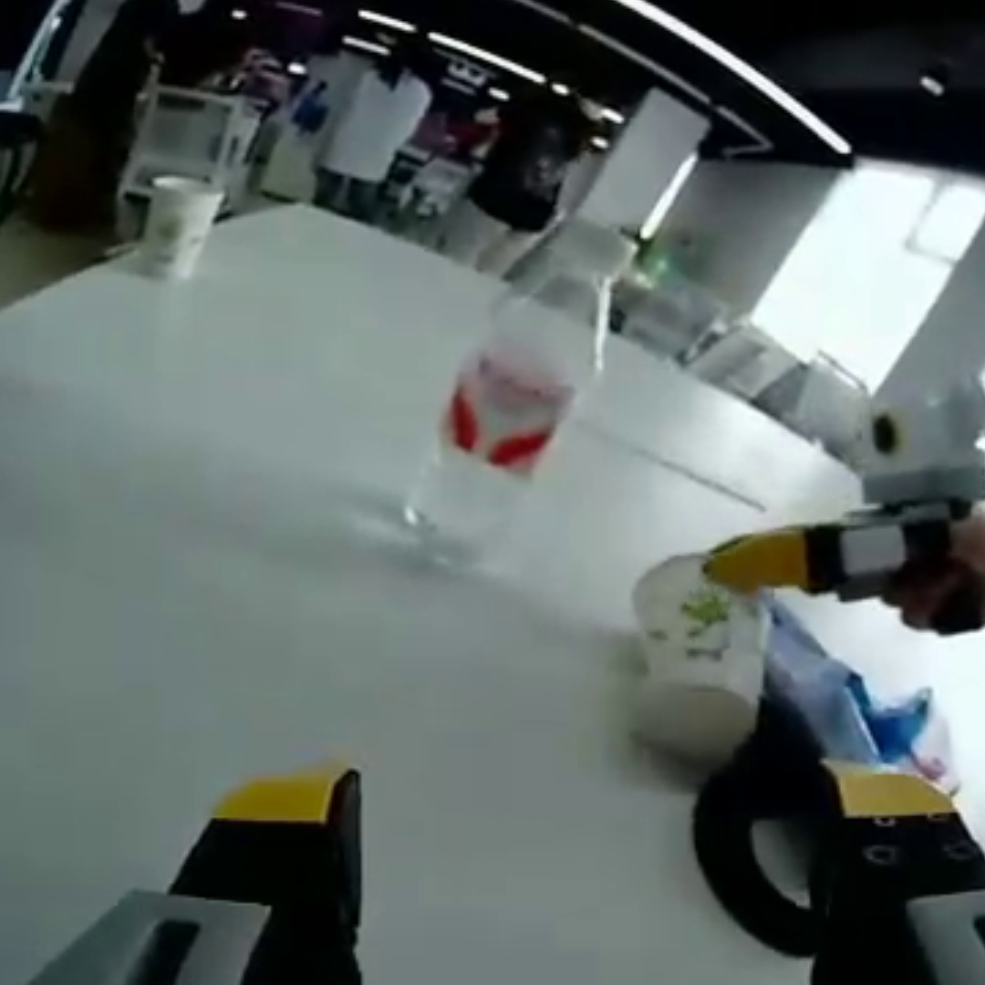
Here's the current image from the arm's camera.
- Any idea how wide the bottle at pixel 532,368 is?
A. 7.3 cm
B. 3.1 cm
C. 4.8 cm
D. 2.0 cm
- C
